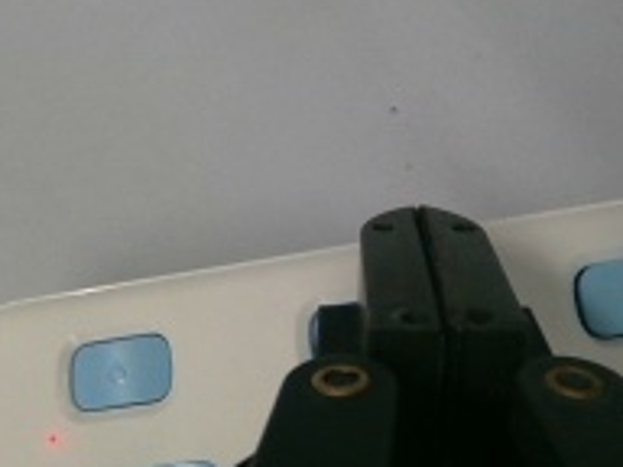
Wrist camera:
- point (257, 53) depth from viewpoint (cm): 16
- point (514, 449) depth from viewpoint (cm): 7
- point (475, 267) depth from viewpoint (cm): 9
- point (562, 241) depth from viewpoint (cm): 11
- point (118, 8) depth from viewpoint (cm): 17
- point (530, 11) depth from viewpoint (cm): 15
